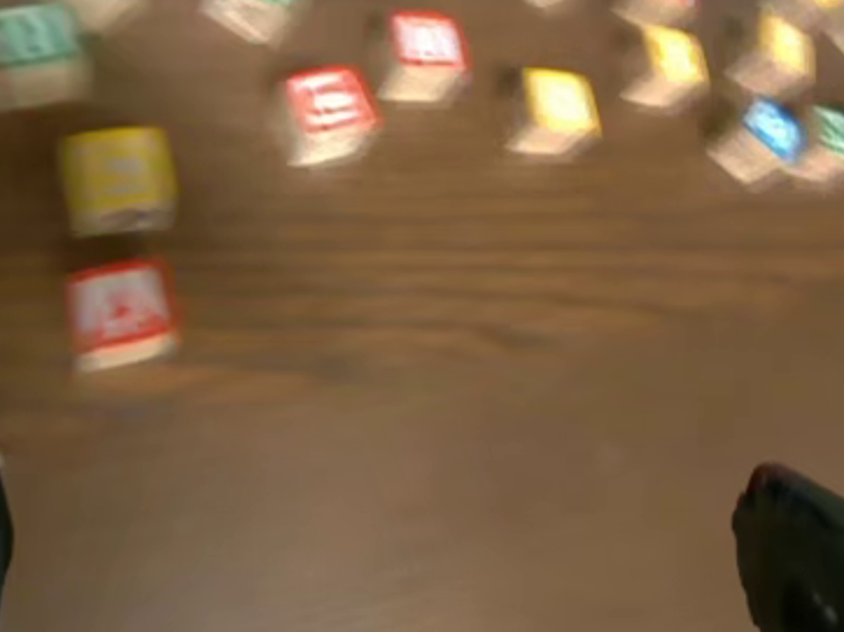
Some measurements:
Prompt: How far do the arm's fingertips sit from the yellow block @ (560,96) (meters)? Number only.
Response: 0.306

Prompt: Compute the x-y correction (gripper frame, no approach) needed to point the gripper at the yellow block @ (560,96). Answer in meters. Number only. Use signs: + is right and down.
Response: [0.094, 0.027]

